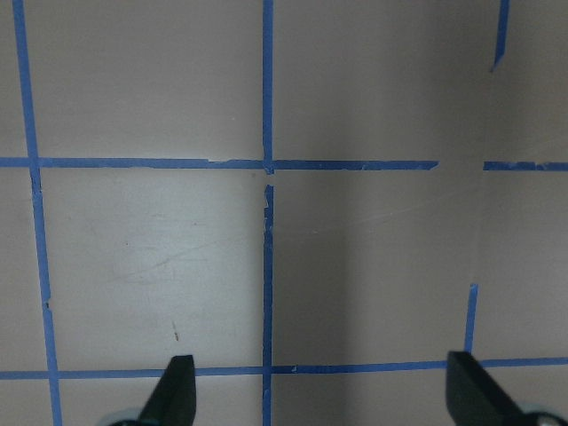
From the viewpoint of this photo, the point at (116, 99) is 41 centimeters away.
From the lens, the point at (351, 394) is about 49 centimeters away.
From where the picture was taken, the point at (124, 70) is about 41 centimeters away.
As the crow flies, the point at (273, 322) to the point at (124, 70) is 31 centimeters.
As far as I can tell, the point at (153, 55) is 41 centimeters from the camera.
In this image, the depth of the point at (273, 322) is roughly 47 centimeters.
The z-distance from the camera to the point at (465, 91) is 44 centimeters.
